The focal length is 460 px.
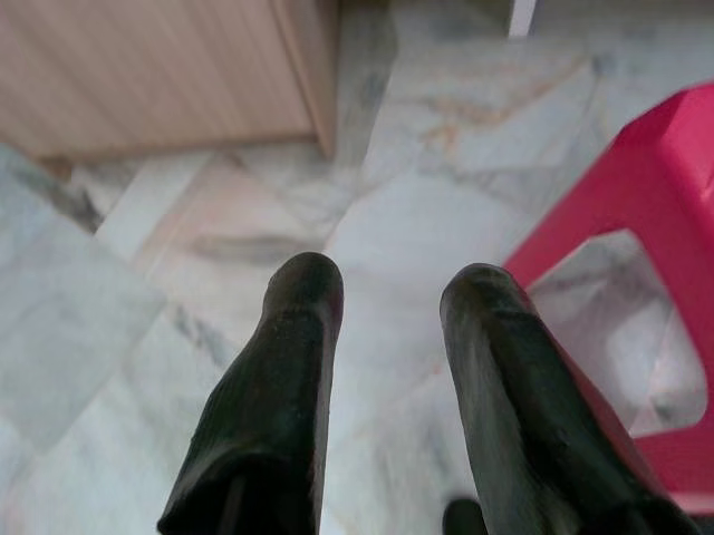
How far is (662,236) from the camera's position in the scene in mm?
296

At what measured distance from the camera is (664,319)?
2.181ft

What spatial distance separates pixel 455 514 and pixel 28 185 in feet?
3.316

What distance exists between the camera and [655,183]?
29.2 centimetres

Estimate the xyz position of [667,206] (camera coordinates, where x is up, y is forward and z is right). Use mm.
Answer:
(40, 286, 198)

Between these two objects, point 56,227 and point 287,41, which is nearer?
point 287,41

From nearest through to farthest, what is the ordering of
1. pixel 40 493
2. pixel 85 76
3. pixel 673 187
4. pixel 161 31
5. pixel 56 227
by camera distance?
1. pixel 673 187
2. pixel 161 31
3. pixel 85 76
4. pixel 40 493
5. pixel 56 227

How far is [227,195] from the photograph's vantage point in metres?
0.852

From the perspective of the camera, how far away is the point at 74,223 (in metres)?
0.876

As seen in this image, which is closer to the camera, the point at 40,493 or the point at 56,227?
the point at 40,493

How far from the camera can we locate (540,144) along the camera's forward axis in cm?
80.8

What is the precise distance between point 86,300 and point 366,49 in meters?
0.735

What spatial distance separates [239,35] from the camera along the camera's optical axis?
0.578 m

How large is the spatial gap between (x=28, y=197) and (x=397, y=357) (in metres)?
0.817

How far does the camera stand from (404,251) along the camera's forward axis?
76.5 centimetres

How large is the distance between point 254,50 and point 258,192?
0.950 ft

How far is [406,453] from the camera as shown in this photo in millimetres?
654

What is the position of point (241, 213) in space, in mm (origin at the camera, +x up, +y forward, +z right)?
(102, 835, -220)

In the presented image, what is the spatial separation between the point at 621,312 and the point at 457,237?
273mm

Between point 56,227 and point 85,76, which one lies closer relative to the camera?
point 85,76

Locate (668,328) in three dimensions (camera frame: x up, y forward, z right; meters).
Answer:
(-0.088, 0.661, 0.458)

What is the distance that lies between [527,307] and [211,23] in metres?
0.617

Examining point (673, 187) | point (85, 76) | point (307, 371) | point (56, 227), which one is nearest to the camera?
point (307, 371)
